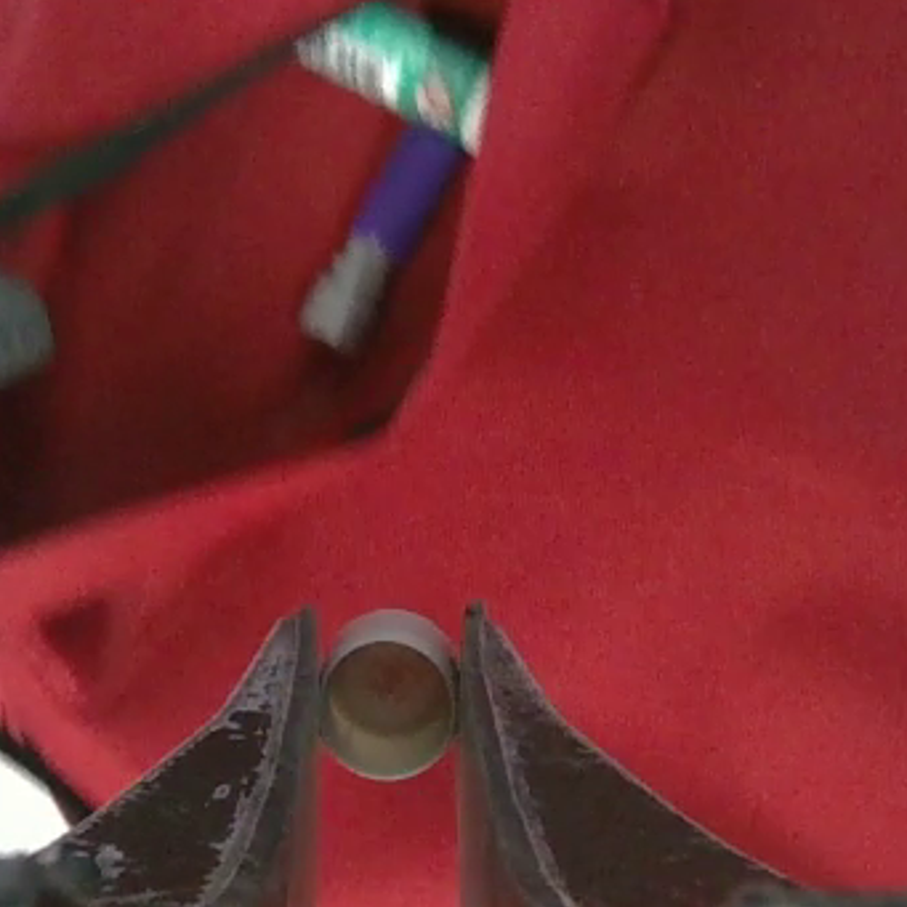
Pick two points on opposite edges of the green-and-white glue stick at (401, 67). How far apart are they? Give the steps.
Actual size ~ 1.8 cm
Opposite edges: (383, 104), (424, 23)
Size in pixels = sqrt((424 - 383)**2 + (104 - 23)**2) = 91 px
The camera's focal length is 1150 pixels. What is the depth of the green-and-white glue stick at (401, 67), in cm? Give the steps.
Depth = focal length * actual size / size in pixels = 1150 * 1.8 / 91 = 22.7 cm
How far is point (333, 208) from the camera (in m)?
0.270
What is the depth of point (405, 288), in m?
0.268
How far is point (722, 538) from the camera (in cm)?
24.9
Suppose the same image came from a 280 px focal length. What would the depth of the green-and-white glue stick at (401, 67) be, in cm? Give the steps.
Depth = focal length * actual size / size in pixels = 280 * 1.8 / 91 = 5.5 cm
